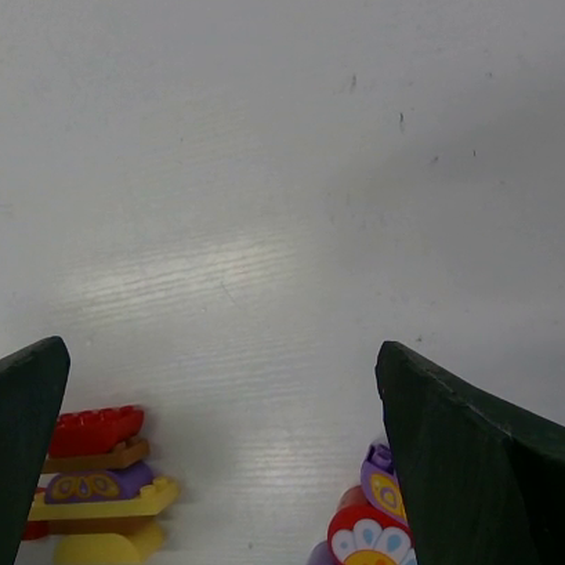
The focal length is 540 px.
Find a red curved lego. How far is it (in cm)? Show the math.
Position in the image: (87, 433)
Edge pixels: (93, 411), (98, 453)
Apparent span = √((98 − 93)² + (453 − 411)²) = 42 px
True span ≈ 2.7 cm
Depth = focal length × true span / apparent span = 540 × 2.7 / 42 = 34.7 cm
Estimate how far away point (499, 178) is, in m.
0.281
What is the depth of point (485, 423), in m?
0.088
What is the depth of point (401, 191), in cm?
29.7
